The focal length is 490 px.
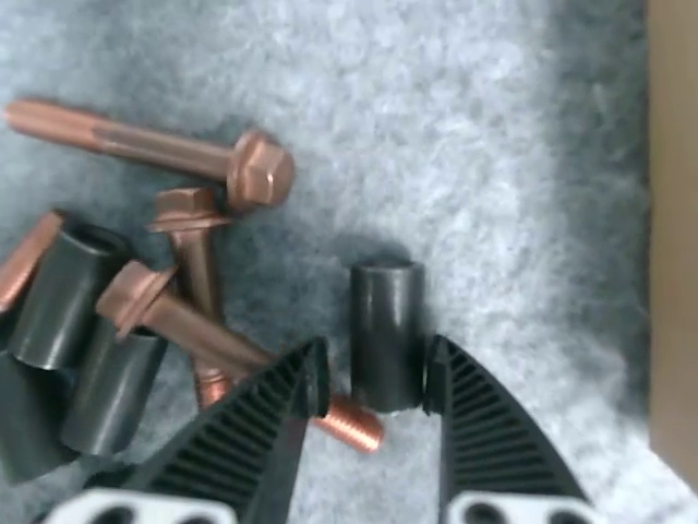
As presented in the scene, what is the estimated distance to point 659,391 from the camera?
0.11 metres

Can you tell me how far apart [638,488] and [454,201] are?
0.09 meters

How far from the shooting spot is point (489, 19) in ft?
0.38

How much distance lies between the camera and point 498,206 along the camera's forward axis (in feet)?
0.39

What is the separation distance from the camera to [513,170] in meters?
0.12

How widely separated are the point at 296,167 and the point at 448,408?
0.07 metres

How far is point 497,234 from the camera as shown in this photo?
0.12m

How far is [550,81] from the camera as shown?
11.5 cm

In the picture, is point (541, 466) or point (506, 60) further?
point (506, 60)

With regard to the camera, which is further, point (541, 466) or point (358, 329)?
point (358, 329)

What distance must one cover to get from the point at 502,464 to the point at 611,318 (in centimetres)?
5.4

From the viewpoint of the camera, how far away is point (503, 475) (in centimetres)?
8.4

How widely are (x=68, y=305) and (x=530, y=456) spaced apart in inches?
4.20

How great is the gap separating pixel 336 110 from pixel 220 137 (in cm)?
3.0

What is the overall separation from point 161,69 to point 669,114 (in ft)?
0.38

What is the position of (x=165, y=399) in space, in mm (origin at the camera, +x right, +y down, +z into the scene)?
(-53, 37, 132)

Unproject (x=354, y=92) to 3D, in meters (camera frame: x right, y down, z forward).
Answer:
(-0.002, -0.041, 0.120)

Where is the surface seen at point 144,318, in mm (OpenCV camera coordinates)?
(-49, 13, 112)

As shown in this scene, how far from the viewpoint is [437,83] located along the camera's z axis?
0.386 feet

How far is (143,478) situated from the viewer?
0.08 meters

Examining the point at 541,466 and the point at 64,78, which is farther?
the point at 64,78
